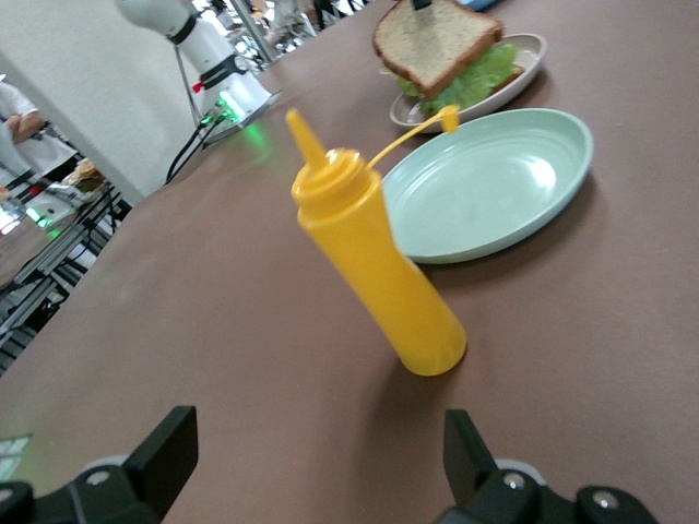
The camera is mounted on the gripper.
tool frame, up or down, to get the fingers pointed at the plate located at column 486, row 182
up
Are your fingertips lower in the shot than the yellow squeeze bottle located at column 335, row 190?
yes
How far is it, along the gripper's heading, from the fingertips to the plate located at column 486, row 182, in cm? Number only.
23.1
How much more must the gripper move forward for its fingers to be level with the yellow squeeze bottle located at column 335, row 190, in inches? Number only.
1.1
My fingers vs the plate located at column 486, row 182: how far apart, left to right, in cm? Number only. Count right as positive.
13.5
